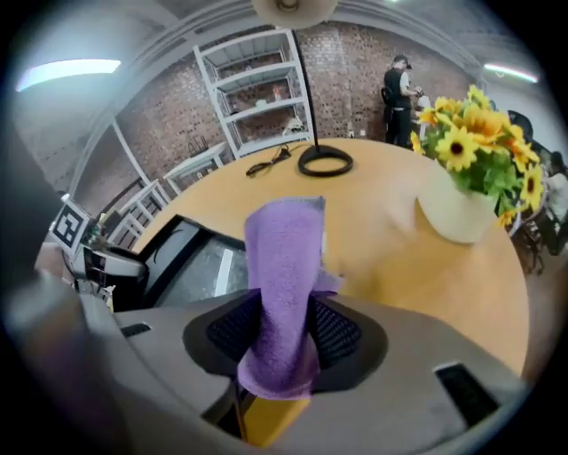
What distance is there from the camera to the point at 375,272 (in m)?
0.125

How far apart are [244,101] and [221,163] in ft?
3.506

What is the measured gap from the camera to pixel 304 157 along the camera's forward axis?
35.7 cm

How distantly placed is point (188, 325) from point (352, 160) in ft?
1.256

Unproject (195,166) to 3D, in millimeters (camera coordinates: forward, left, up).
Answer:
(1374, 1082, 701)

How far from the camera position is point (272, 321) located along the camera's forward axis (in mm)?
80

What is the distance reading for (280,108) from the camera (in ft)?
5.275

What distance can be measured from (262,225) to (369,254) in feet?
0.422

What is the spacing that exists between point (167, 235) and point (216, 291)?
233 mm

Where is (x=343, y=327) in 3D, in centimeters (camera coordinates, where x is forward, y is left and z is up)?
(5.3, -2.9, -5.0)

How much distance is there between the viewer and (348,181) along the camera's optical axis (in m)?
0.254

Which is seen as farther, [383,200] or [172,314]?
[383,200]

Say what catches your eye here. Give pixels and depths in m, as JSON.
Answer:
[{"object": "tray", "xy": [192, 262], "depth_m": 0.184}, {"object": "cloth", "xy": [285, 259], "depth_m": 0.090}]

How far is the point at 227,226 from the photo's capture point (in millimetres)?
232

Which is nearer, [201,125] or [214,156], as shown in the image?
[214,156]

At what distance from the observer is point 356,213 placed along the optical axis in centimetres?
19.0

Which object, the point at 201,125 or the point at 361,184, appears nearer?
the point at 361,184

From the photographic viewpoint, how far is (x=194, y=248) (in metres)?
0.203
